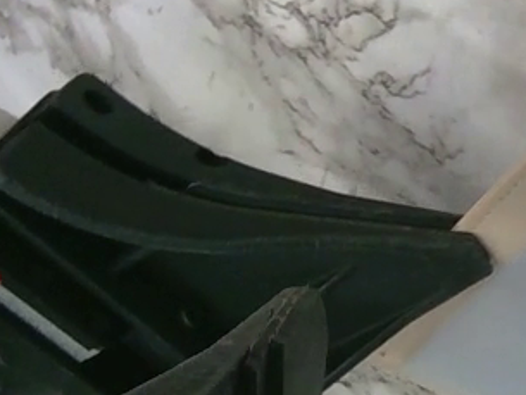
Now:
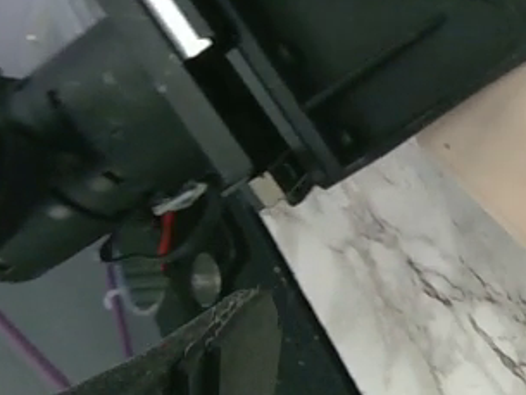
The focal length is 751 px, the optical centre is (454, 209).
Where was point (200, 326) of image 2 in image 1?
on the gripper
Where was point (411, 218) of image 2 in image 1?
hidden
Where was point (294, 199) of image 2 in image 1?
hidden
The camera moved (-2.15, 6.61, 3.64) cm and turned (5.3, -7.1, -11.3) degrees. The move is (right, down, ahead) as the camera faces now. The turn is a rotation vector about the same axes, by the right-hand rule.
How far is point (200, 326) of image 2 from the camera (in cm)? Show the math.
Same point in image 1: it moves with the camera, so can't triangulate
Estimated depth ≈ 12.0 cm
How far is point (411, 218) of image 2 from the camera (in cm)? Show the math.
Same point in image 1: hidden, so can't triangulate
Estimated depth ≈ 31.3 cm
